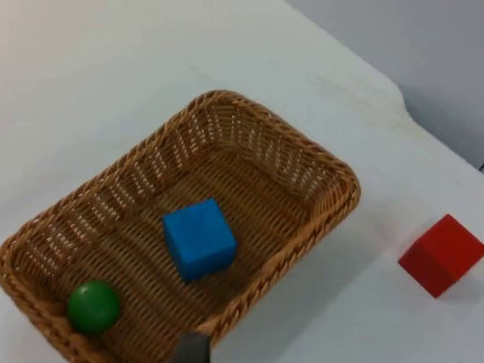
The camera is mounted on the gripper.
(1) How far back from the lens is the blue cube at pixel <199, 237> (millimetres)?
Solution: About 481 mm
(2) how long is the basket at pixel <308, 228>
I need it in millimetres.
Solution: About 297 mm
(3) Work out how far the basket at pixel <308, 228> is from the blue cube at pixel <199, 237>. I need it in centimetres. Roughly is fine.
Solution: About 10 cm
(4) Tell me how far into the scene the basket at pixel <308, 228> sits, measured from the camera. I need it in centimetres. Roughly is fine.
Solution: About 48 cm
